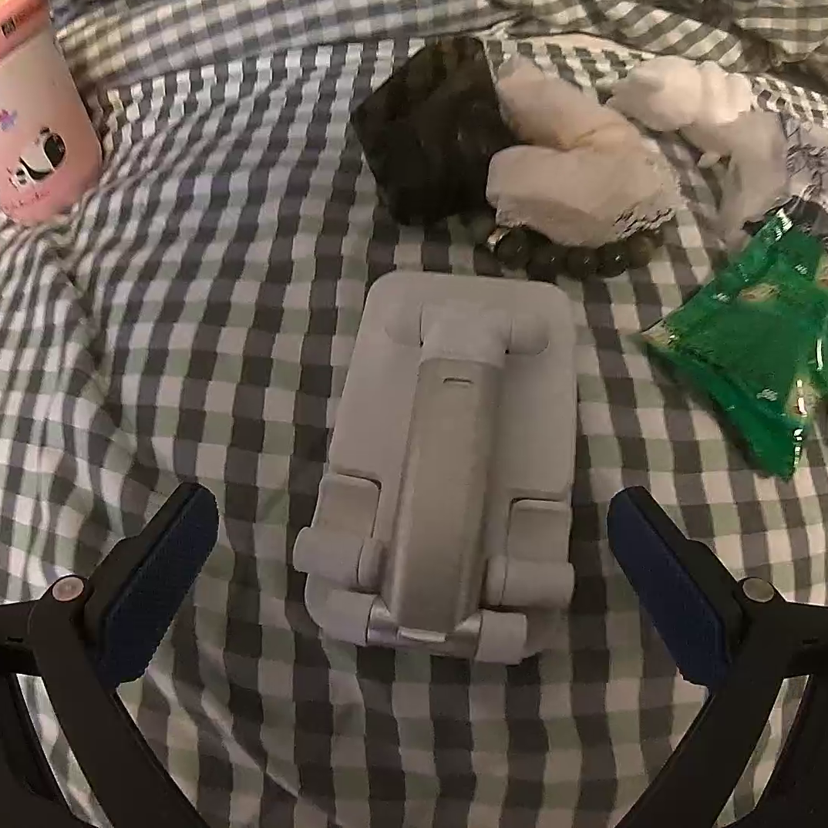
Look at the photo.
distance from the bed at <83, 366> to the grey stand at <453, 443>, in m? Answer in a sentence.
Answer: The bed at <83, 366> and the grey stand at <453, 443> sit about 0.14 meters from each other.
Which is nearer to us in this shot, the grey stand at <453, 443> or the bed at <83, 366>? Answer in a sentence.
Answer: For the grey stand at <453, 443> versus the bed at <83, 366>, closer to the camera is the grey stand.
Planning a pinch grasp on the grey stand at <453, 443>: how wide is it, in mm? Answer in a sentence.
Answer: A gripper closing on the grey stand at <453, 443> needs an opening of about 62 millimeters.
